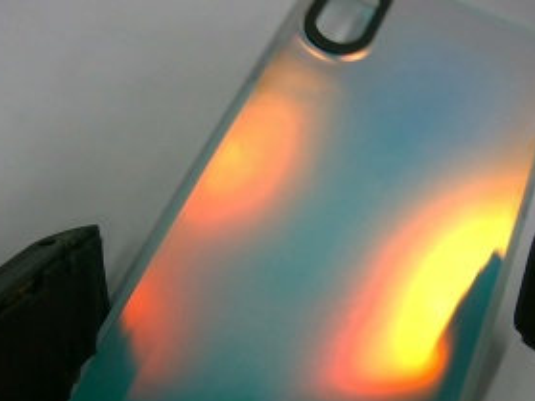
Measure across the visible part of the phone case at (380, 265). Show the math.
Actual size ≈ 8.1 cm
Edge pixels: (169, 204), (497, 300)
Size in pixels = sqrt((497 - 169)^2 + (300 - 204)^2) = 342 px
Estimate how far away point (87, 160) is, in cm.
10.2
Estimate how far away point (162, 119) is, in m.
0.107
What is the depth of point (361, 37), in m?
0.118
